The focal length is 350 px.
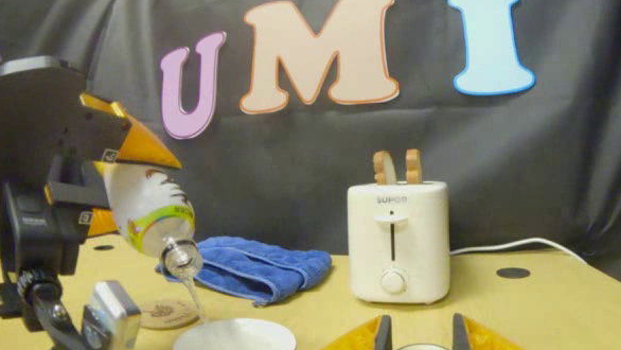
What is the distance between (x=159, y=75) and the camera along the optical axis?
0.923 m

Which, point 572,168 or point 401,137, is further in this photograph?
point 401,137

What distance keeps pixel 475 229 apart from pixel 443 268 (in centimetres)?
27.4

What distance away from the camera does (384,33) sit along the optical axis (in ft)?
2.243

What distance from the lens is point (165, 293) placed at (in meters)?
0.458

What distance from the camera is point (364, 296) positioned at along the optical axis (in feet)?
1.341

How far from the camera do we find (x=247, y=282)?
0.468 m

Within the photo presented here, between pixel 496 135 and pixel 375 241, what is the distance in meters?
0.377

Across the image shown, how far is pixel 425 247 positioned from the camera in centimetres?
37.7

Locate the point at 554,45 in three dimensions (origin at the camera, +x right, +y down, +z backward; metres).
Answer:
(0.475, -0.319, -0.517)

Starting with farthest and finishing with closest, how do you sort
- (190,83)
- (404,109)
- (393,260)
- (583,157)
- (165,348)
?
(190,83) → (404,109) → (583,157) → (393,260) → (165,348)

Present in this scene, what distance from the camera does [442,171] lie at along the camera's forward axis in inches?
24.93

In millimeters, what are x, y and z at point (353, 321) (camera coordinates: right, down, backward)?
(39, 189, -355)

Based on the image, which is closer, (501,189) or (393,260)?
(393,260)

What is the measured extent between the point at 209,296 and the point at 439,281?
0.322 meters

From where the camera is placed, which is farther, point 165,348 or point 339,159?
point 339,159

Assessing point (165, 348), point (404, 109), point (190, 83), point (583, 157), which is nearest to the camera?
point (165, 348)

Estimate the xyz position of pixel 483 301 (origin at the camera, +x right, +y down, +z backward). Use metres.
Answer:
(0.207, 0.185, -0.358)

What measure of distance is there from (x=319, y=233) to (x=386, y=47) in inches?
19.12

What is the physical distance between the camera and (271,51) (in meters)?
0.778

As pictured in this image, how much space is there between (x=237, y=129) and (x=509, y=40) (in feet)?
2.144

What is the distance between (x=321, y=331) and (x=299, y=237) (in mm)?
429

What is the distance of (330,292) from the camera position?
47.2cm
